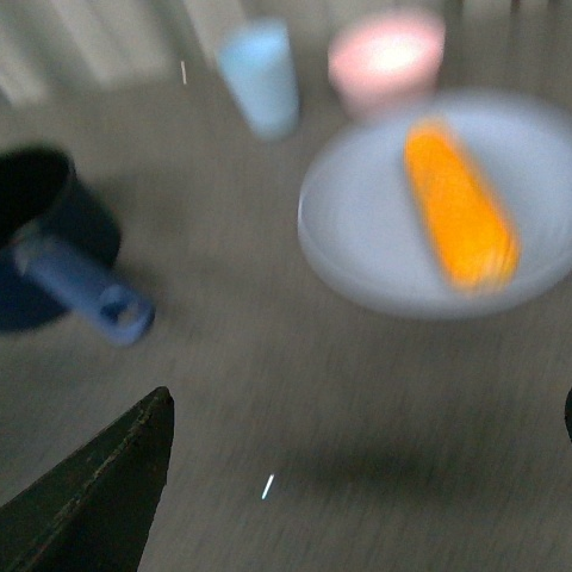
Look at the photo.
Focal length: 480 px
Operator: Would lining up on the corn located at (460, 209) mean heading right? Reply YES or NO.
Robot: YES
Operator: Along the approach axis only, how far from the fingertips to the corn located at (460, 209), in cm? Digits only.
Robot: 22.3
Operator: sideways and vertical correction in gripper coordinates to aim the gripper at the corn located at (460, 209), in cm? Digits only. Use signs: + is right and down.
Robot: (7.8, 4.0)
